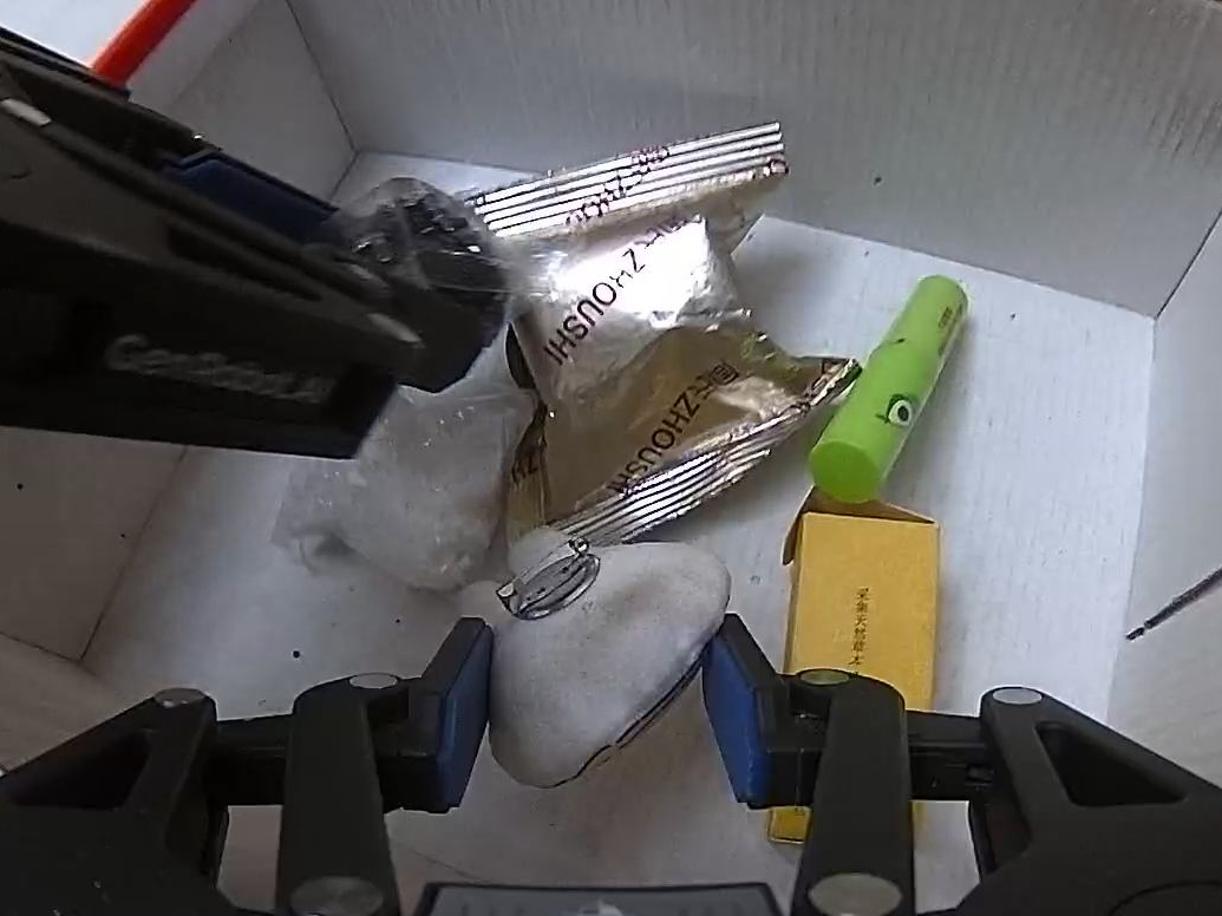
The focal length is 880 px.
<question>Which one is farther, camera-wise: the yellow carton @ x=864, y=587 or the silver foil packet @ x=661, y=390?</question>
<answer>The silver foil packet.</answer>
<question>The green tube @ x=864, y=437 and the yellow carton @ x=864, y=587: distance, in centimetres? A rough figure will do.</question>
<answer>3 cm.</answer>
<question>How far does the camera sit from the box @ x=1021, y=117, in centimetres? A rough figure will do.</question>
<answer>18 cm.</answer>
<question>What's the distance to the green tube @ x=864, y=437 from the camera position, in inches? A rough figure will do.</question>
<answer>7 in.</answer>
